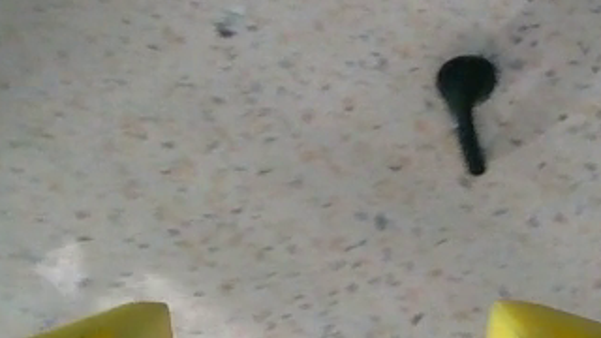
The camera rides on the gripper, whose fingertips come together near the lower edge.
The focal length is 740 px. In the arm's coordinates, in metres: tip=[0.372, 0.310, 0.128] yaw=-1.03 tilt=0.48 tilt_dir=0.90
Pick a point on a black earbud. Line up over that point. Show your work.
Black earbud: pixel (466, 98)
Spot straight below the gripper: (400, 179)
Gap right in the image ≈ 0.018 m
Gap up in the image ≈ 0.023 m
Image right, in the arm's axes = (cos(yaw), sin(yaw)) = (cos(-1.03), sin(-1.03)) = (0.515, -0.857)
Image up, in the arm's axes = (-sin(yaw), cos(yaw)) = (0.857, 0.515)
Move = gap right * image right + gap up * image up = 0.018 * (0.515, -0.857) + 0.023 * (0.857, 0.515) = (0.029, -0.004) m
New position = tip + move = (0.372, 0.310) + (0.029, -0.004) = (0.401, 0.306) m
Distance to move = sqrt(0.029^2 + (-0.004)^2) = 0.029 m
Lined up before the move (within 0.02 m)? 0.029 >= 0.02, so no
